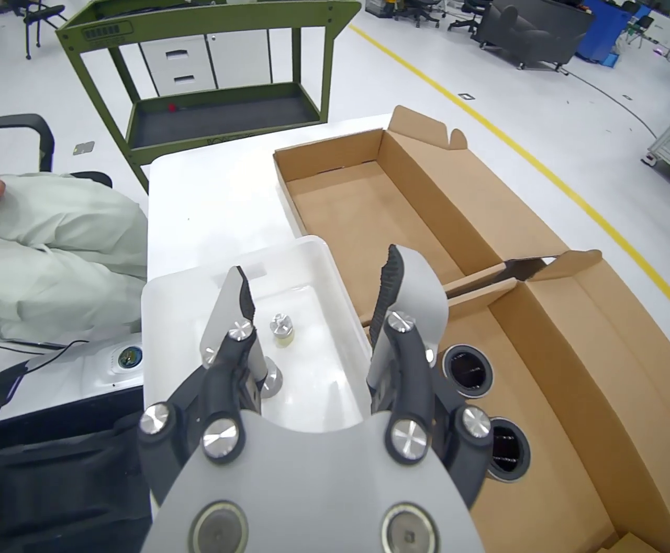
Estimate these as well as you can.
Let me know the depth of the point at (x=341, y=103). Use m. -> about 1.788 m
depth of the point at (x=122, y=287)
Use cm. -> about 51.4 cm
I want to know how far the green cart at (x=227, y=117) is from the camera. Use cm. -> about 94.3 cm
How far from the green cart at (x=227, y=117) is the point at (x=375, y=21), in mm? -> about 3593 mm
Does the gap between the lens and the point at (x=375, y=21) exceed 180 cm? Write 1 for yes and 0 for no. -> 1
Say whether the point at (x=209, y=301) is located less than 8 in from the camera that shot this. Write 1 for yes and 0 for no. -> 0
